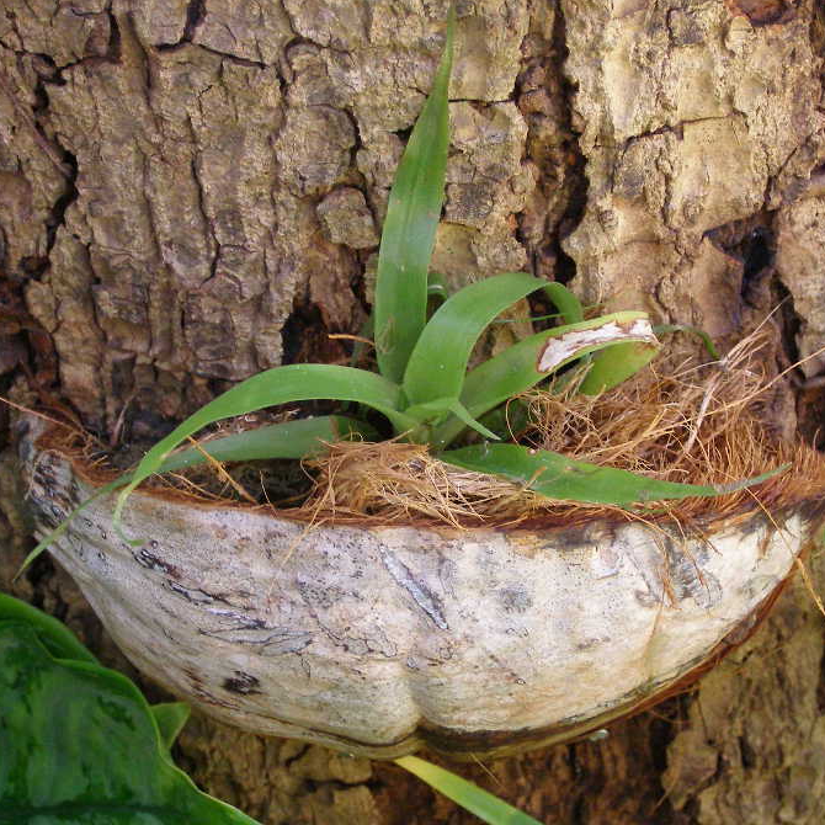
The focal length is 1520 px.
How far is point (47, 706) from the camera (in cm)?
53.4
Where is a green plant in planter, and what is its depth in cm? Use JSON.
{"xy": [438, 360], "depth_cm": 44.7}
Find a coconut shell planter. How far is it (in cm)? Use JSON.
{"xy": [447, 512], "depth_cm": 44.5}
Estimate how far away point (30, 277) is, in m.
0.51
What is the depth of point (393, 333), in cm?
46.6
